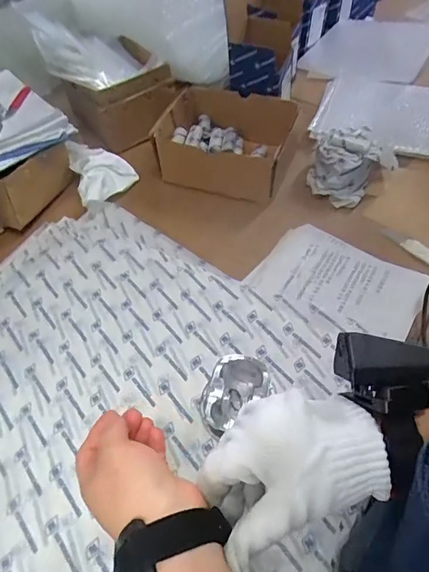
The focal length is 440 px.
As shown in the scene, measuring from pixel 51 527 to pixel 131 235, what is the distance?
0.396m

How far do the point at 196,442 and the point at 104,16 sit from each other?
0.900m

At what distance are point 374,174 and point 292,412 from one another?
0.525 metres

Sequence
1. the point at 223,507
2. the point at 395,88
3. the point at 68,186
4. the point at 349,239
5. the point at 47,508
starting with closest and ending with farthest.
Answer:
the point at 223,507 < the point at 47,508 < the point at 349,239 < the point at 68,186 < the point at 395,88

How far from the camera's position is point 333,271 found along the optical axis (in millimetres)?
620

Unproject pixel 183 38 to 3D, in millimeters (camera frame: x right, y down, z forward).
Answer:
(-60, -472, 846)

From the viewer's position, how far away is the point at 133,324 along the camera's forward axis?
554 millimetres

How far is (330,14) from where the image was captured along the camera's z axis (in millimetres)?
1066

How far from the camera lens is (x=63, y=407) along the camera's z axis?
0.494 metres

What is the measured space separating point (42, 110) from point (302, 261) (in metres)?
0.477

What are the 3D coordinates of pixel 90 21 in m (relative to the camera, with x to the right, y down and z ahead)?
(-0.270, -0.576, 0.965)

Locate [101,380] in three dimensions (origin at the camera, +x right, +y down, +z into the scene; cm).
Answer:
(-13.0, 10.9, 51.2)

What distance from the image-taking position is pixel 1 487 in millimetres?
443

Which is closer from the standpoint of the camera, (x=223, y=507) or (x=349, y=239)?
(x=223, y=507)

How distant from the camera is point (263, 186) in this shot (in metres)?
0.700

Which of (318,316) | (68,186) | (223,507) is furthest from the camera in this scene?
(68,186)

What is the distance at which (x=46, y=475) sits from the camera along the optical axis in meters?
0.447

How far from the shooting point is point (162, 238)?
66.4cm

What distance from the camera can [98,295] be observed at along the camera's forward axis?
23.10 inches

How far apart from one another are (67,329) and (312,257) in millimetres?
349

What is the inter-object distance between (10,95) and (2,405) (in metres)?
0.522

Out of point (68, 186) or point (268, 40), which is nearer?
point (68, 186)

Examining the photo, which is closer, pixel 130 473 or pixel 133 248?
pixel 130 473
